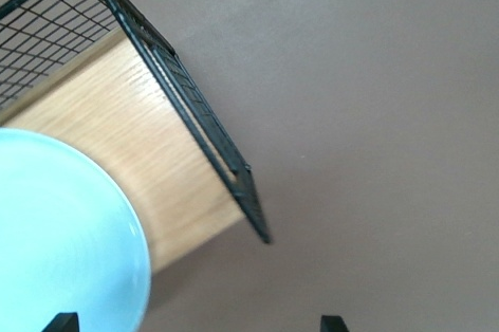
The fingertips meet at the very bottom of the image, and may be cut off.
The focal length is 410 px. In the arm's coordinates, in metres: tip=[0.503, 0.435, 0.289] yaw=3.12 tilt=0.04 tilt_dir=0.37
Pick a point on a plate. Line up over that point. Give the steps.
Plate: at (13, 233)
Going straight down, the gripper lands at: (229, 196)
Offset right in the image ≈ -0.141 m
Offset up in the image ≈ 0.008 m (as if seen from straight overhead; perspective puts the point's pixel below the landing spot)
Image right, in the arm's axes = (cos(yaw), sin(yaw)) = (cos(3.12), sin(3.12)) = (-1.000, 0.022)
Image up, in the arm's axes = (-sin(yaw), cos(yaw)) = (-0.022, -1.000)
Move = offset right · image right + offset up · image up = -0.141 · (-1.000, 0.022) + 0.008 · (-0.022, -1.000) = (0.141, -0.011) m
Target = tip + move = (0.503, 0.435) + (0.141, -0.011) = (0.644, 0.424) m
Distance to move = √(0.141² + (-0.011)²) = 0.141 m
Lined up already (within 0.02 m)? 0.141 ≥ 0.02, so no
